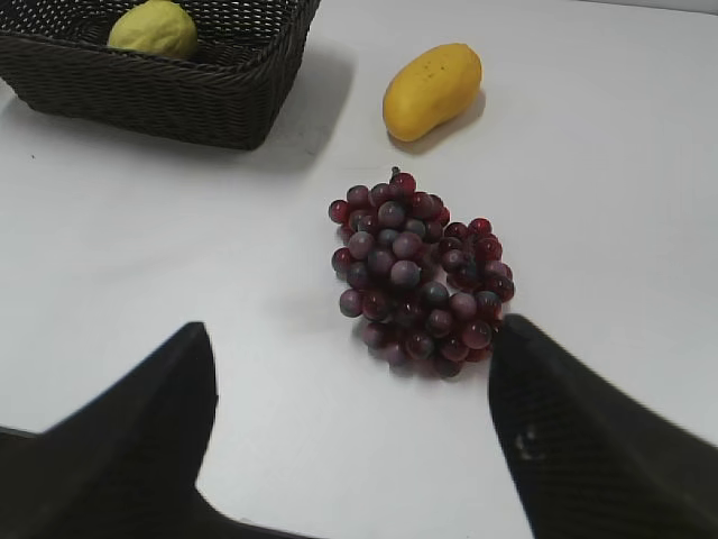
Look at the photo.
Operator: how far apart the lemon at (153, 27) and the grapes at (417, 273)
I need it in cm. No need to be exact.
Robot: approximately 35 cm
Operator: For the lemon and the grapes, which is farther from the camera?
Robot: the lemon
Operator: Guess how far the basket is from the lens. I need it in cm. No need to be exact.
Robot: approximately 44 cm
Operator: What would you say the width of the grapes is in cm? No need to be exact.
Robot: approximately 11 cm
